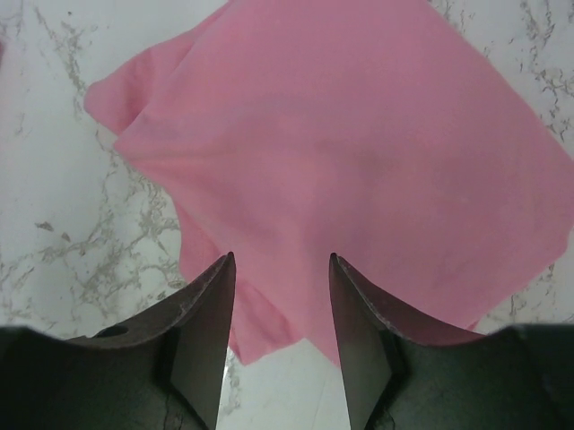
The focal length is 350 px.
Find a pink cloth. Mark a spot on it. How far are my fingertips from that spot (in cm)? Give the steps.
Where the fingertips would meet: at (280, 264), depth ≈ 14.9 cm
Pink cloth: at (308, 130), depth ≈ 21.9 cm
Forward = object depth − fingertip depth = 21.9 − 14.9 = 7.0 cm
Right of the fingertips ≈ 1.6 cm
Down from the fingertips ≈ -7.4 cm
Distance = √(forward² + right² + down²) = √(7.0² + 1.6² + (-7.4)²) = 10.3 cm
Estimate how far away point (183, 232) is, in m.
0.253
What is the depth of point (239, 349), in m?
0.227
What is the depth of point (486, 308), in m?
0.209
